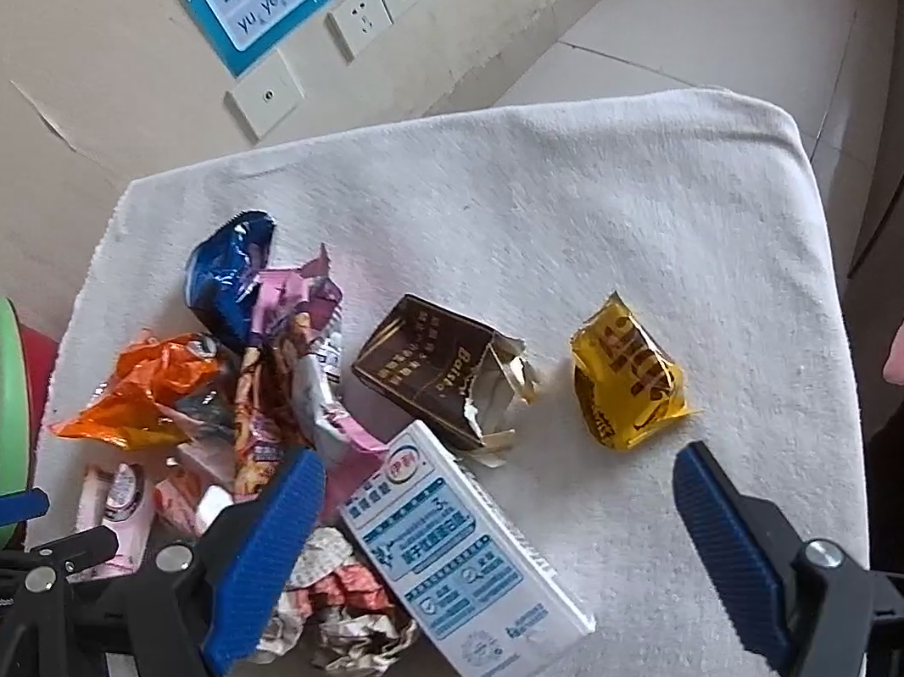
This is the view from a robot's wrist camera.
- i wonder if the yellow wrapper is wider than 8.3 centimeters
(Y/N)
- N
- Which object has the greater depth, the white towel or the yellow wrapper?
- The white towel, by depth.
